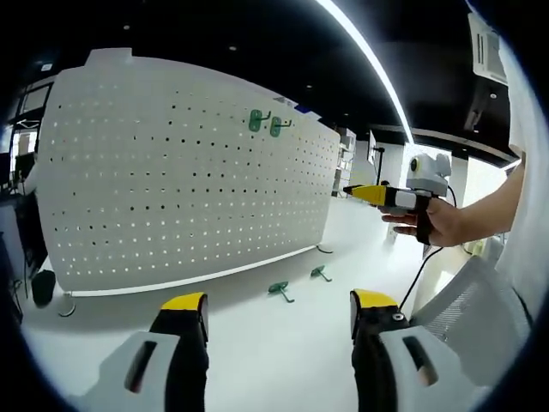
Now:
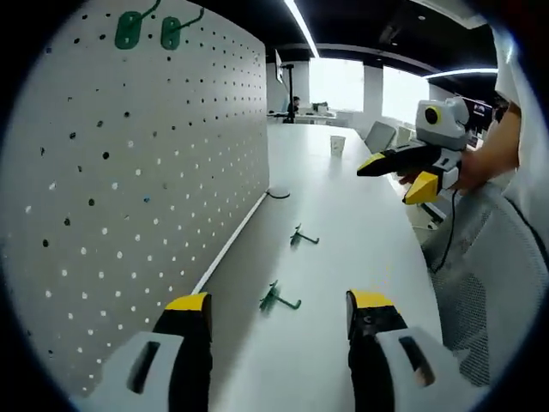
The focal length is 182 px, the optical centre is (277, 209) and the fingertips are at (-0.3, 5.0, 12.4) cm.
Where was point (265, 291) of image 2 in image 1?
[276, 282]
